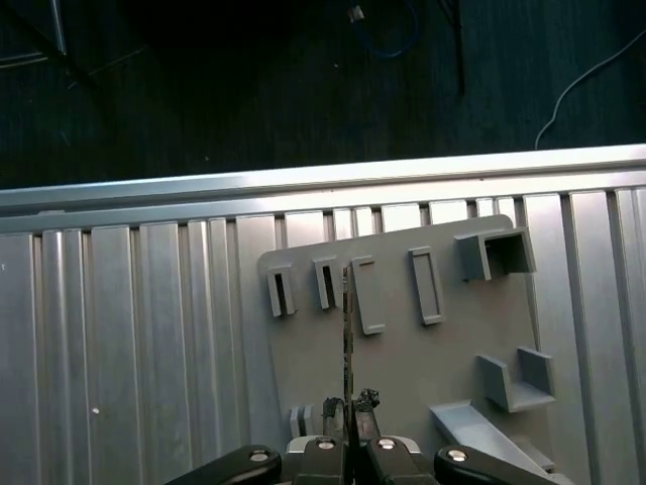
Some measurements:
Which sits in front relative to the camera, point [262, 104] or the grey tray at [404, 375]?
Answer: The grey tray at [404, 375]
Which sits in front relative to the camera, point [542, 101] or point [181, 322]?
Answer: Point [181, 322]
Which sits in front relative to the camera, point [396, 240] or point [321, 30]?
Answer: Point [396, 240]
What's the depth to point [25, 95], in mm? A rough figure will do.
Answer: 1168 millimetres
